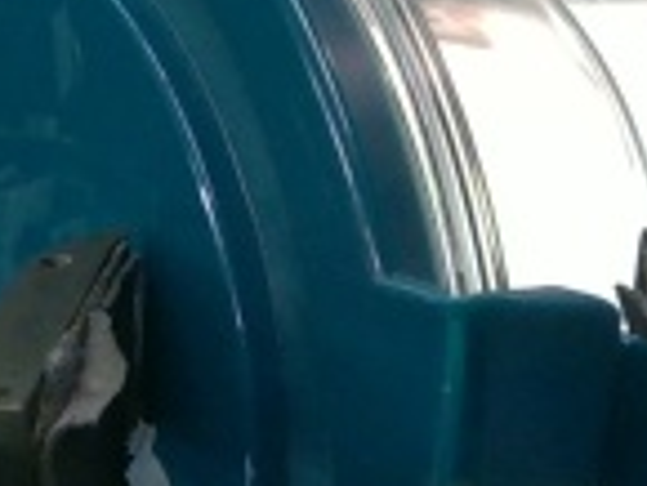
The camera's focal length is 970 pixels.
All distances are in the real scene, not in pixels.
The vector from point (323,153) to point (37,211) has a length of 0.068m.
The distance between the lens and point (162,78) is 0.092m.
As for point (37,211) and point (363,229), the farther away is point (37,211).
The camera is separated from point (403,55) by 0.082m.
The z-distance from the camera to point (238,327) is 0.085m.
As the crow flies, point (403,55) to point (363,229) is 0.017m.
